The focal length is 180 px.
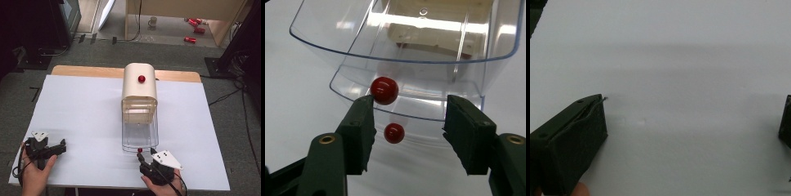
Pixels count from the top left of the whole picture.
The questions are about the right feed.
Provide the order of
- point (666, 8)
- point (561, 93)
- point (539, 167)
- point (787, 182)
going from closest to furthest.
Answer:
point (539, 167) < point (787, 182) < point (561, 93) < point (666, 8)

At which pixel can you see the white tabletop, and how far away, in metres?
(684, 49), 0.119 metres

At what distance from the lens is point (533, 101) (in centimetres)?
11.1

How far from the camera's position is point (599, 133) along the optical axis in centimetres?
8.3

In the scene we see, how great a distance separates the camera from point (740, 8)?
133 millimetres

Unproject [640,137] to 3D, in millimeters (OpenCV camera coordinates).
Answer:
(-11, 21, 96)

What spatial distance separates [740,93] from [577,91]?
0.099 m

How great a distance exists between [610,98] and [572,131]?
4.5 cm

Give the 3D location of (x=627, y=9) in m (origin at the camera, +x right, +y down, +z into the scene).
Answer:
(-0.026, -0.070, 0.141)

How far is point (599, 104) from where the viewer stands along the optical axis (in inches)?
3.25

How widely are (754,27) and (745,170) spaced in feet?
0.328

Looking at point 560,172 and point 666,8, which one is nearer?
point 560,172

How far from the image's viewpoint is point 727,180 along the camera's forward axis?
0.272 ft

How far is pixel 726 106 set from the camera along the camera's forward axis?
0.326ft

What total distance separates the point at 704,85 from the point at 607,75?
62 millimetres

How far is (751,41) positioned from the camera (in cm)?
11.8

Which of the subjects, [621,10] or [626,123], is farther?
[621,10]

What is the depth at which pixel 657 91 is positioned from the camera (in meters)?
0.107
